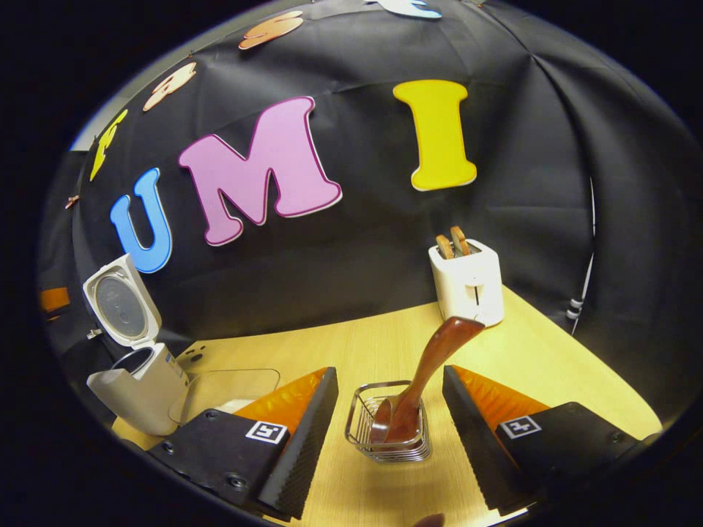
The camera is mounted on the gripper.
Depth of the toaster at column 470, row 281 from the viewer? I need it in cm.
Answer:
37.3
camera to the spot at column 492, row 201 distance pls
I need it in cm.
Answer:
47.8
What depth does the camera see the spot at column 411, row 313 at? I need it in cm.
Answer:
58.5
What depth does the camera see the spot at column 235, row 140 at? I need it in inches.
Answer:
16.5
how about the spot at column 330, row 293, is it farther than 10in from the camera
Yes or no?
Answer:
Yes.
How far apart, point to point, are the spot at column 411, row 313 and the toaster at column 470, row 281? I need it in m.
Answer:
0.246
